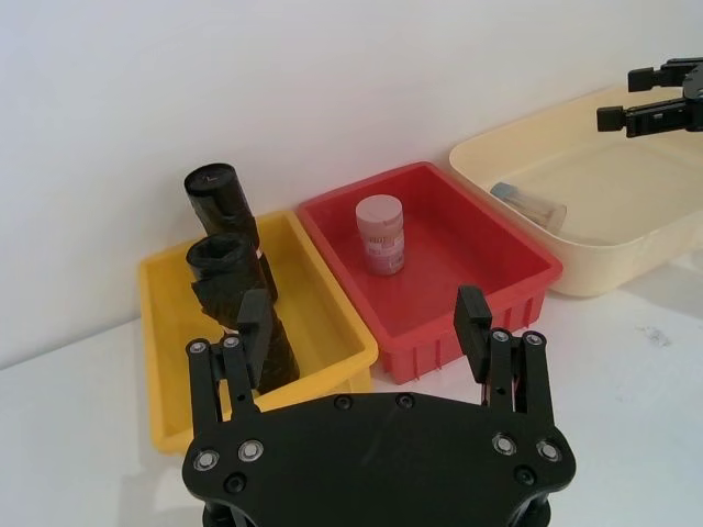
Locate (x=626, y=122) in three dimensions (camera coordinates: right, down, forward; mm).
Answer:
(208, -106, 322)

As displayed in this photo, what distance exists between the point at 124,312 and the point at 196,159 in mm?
196

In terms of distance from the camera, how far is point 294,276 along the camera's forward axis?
0.521 m

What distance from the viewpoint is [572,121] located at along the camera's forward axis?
0.623 m

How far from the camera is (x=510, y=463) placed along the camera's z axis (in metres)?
0.101

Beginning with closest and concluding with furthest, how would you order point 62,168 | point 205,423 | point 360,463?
point 360,463
point 205,423
point 62,168

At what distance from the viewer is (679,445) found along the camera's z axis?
1.073ft

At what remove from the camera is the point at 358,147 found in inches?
19.78

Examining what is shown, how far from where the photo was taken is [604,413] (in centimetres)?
35.2

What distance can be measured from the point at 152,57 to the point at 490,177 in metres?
0.441

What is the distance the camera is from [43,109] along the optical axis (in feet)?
1.127

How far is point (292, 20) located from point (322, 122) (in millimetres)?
102

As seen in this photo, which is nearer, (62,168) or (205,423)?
(205,423)

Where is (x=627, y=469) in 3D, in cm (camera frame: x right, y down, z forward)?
(20.6, 15.3, 31.8)

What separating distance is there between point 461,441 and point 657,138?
71.1 centimetres

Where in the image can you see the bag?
[233, 302]

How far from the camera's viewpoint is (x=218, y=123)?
16.29 inches

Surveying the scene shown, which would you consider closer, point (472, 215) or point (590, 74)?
point (472, 215)
